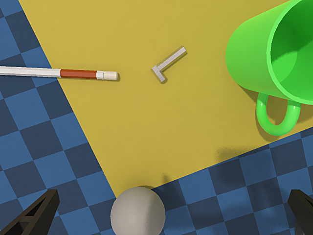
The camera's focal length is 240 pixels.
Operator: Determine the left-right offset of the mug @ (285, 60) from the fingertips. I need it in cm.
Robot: 13.6 cm to the right
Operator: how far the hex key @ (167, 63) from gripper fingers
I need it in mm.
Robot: ~179 mm
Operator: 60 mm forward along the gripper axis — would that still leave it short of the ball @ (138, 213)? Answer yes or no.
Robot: Yes
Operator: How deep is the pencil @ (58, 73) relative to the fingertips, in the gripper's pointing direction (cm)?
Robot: ~17.3 cm
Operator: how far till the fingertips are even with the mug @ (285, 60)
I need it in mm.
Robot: ~185 mm
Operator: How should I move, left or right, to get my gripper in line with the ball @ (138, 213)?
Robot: Left
